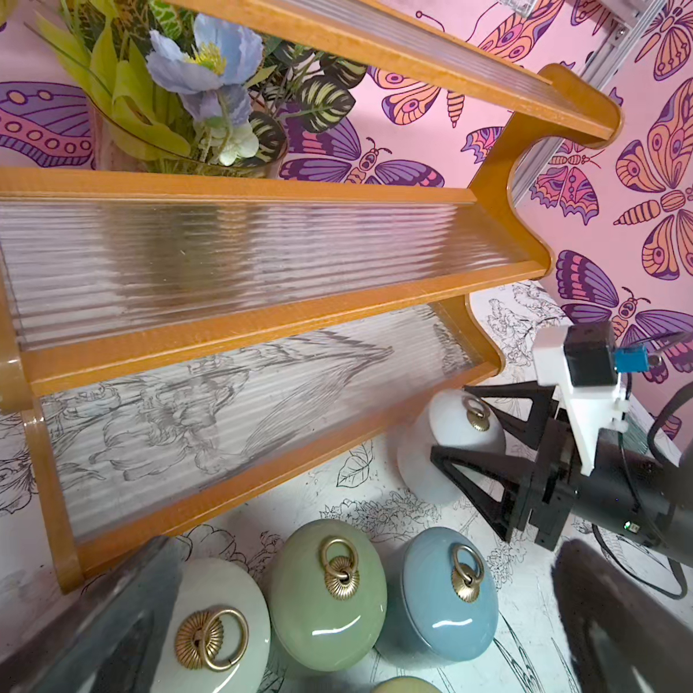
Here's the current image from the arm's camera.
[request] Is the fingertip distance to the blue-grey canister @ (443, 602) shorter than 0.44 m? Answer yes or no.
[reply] Yes
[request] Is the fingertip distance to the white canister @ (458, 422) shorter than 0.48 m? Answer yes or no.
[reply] Yes
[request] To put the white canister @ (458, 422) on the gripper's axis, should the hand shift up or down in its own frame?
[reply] Down
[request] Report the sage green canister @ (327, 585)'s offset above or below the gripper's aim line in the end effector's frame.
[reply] Down by 0.130 m
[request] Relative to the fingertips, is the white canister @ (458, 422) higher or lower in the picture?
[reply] Higher
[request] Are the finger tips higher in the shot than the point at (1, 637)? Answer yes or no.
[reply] Yes
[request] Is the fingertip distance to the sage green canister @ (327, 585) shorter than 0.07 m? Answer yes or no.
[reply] No
